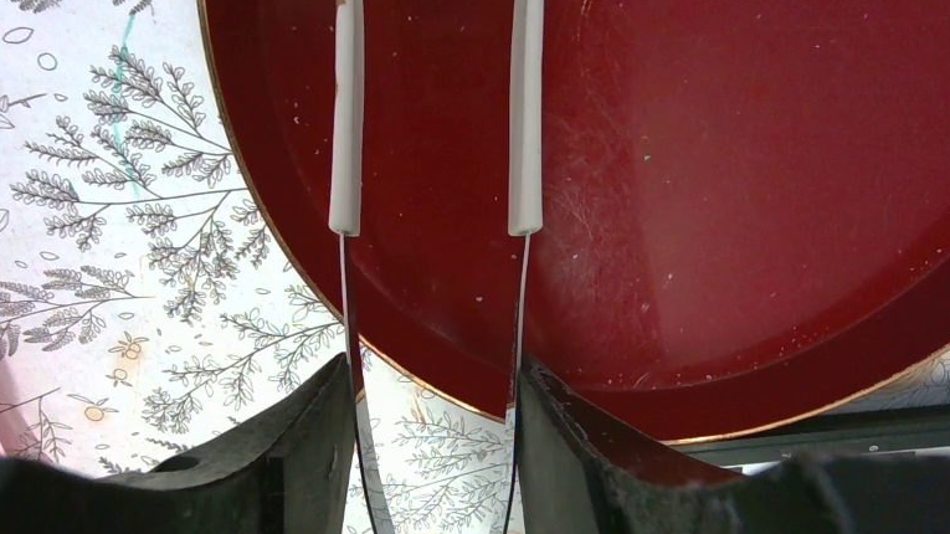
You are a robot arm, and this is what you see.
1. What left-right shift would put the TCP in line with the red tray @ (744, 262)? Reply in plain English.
The sideways correction needed to align the end effector with the red tray @ (744, 262) is 4.7 in right.
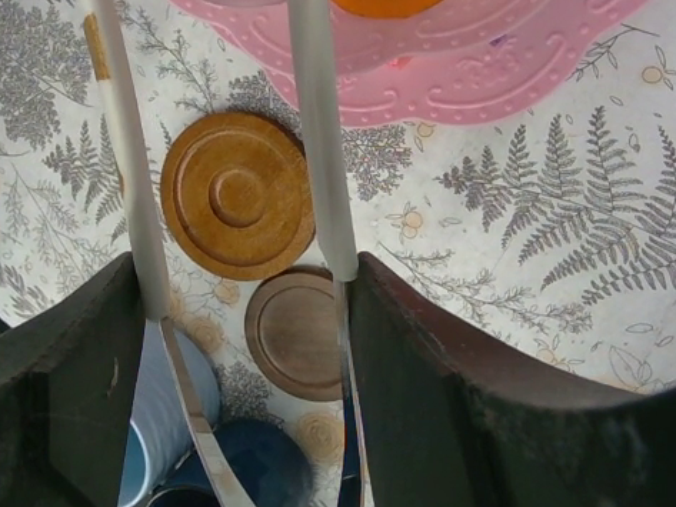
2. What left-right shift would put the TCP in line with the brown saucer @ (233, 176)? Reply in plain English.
The sideways correction needed to align the end effector with the brown saucer @ (233, 176) is 0.4 in left.
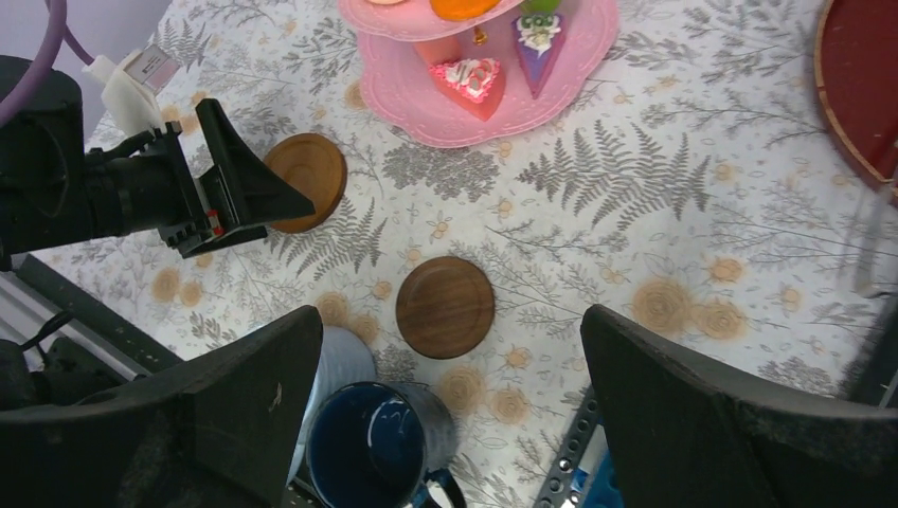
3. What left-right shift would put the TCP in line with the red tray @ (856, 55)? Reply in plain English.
The sideways correction needed to align the end effector with the red tray @ (856, 55) is 12.4 in right.
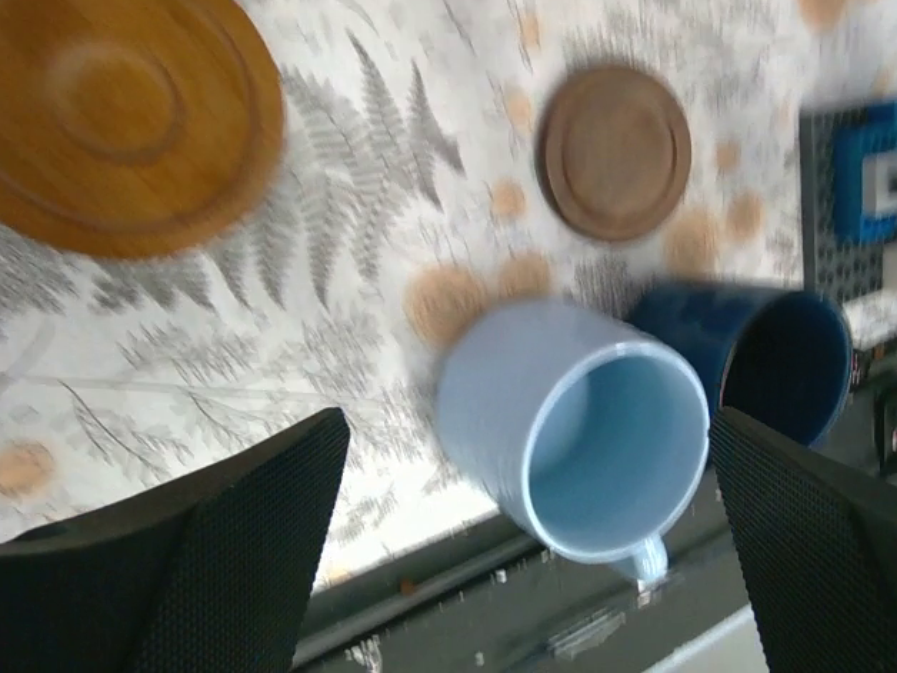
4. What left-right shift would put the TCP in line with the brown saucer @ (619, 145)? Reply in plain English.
The sideways correction needed to align the end effector with the brown saucer @ (619, 145) is 1.6 in right.
